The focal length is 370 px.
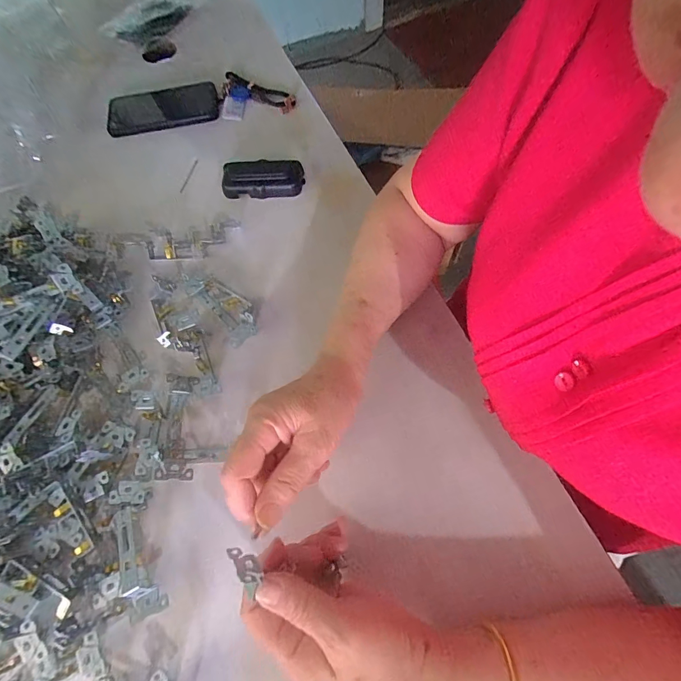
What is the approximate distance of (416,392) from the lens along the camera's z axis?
1.248 feet

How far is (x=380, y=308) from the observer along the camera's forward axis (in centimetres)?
34.5

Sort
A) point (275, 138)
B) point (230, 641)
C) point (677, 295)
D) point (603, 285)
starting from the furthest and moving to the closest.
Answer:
point (275, 138), point (230, 641), point (603, 285), point (677, 295)

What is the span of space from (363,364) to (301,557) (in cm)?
15.2

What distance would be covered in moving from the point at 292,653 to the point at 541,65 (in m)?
0.39

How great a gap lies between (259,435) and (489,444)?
8.99 inches

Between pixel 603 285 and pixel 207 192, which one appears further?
pixel 207 192

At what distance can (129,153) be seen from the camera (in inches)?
22.27

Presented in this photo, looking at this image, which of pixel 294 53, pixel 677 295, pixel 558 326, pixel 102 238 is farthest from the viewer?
pixel 294 53

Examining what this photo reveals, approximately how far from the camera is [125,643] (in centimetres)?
31.6

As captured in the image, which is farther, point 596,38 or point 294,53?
point 294,53

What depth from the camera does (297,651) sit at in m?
0.24

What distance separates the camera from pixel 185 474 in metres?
0.34

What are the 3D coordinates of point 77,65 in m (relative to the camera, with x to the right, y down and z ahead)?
(-0.420, -0.439, 0.593)

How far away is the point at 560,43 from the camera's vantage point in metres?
0.20

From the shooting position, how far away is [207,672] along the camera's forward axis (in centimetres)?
30.5

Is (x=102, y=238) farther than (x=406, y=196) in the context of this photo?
Yes

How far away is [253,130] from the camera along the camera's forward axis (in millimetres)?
569

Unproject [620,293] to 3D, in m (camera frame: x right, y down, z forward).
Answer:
(0.153, -0.026, 0.202)

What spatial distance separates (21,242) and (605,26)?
56.1cm

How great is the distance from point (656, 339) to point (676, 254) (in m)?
0.04

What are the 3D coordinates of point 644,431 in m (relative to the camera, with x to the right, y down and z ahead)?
(0.166, 0.050, 0.203)

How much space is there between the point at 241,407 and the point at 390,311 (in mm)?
183
